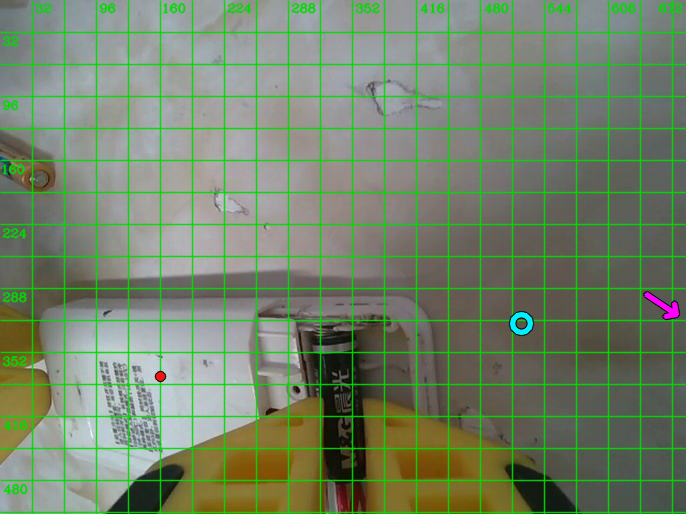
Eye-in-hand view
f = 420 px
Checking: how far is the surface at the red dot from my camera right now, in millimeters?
108
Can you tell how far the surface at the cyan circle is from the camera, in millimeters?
84
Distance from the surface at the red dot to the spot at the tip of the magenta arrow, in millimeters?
113
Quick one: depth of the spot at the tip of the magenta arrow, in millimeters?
72
